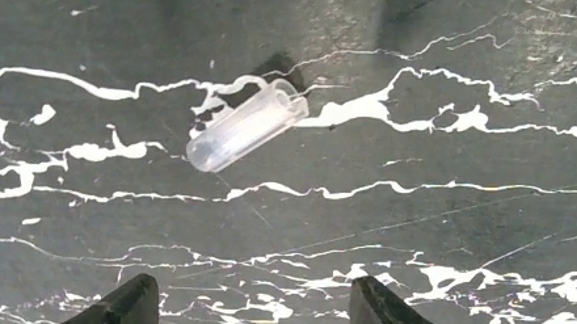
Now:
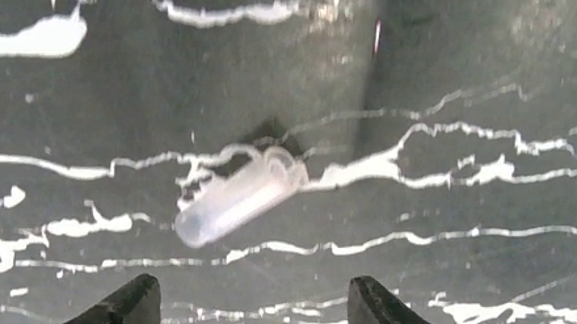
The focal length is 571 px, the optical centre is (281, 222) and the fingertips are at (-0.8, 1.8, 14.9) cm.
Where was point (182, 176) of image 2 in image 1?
[197, 103]
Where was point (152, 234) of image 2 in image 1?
[163, 164]
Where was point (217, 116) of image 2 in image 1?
[235, 44]
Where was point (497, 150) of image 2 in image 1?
[473, 98]
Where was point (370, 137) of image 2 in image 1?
[365, 75]
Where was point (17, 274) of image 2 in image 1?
[33, 200]
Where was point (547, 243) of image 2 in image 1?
[516, 201]
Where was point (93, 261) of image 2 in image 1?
[106, 191]
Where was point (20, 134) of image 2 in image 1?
[61, 49]
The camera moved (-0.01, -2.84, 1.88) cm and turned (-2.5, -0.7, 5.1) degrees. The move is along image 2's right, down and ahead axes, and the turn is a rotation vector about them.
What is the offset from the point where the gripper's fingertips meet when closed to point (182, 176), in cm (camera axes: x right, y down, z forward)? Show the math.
Same point in image 1: (197, 103)
Lens distortion: small
With the camera's turn undone = (197, 103) rotated by (2.5, 0.7, -5.1) degrees = (192, 85)
Parallax in y = 85 − 176 = -91 px
Pixels from centre = 85 − 222 = -137 px
Depth = (focal length × move down − pixels from centre × move ahead) ÷ parallax = (571 × (-2.84) − (-137) × 1.88) ÷ (-91) = (-1621.64 − (-257.56)) ÷ (-91) = -1364.08 ÷ (-91) = 15.0 cm
Right of the camera = (x − centre x) × depth ÷ focal length = (182 − 281) × 15.0 ÷ 571 = -2.6 cm
Down from the camera = (y − centre y) × depth ÷ focal length = (176 − 222) × 15.0 ÷ 571 = -1.2 cm
From the fingertips = (right, down, depth) − fingertips = (-2.6, -1.2, 15.0) − (-0.8, 1.8, 14.9) = (-1.8, -3.0, 0.1) cm
Would closing now pinch that exact spot? no
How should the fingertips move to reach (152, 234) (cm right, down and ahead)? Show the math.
Same point in image 1: (163, 164)
Lens distortion: small
With the camera's turn undone = (163, 164) rotated by (2.5, 0.7, -5.1) degrees = (164, 149)
Parallax in y = 149 − 234 = -85 px
Pixels from centre = 149 − 222 = -73 px
Depth = (focal length × move down − pixels from centre × move ahead) ÷ parallax = (571 × (-2.84) − (-73) × 1.88) ÷ (-85) = (-1621.64 − (-137.24)) ÷ (-85) = -1484.4 ÷ (-85) = 17.5 cm
Right of the camera = (x − centre x) × depth ÷ focal length = (152 − 281) × 17.5 ÷ 571 = -4.0 cm
Down from the camera = (y − centre y) × depth ÷ focal length = (234 − 222) × 17.5 ÷ 571 = 0.4 cm
From the fingertips = (right, down, depth) − fingertips = (-4.0, 0.4, 17.5) − (-0.8, 1.8, 14.9) = (-3.2, -1.4, 2.6) cm
Would closing now pinch that exact spot? no
